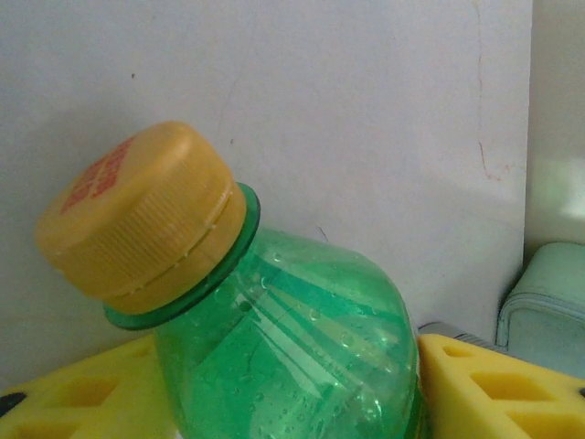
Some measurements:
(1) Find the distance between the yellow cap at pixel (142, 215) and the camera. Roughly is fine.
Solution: 5cm
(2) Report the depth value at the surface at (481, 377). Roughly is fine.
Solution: 7cm
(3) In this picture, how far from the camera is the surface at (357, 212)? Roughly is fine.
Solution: 13cm
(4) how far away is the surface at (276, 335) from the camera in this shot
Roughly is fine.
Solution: 6cm
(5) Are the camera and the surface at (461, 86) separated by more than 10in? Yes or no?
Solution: no
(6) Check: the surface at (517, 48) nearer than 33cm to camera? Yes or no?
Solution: yes
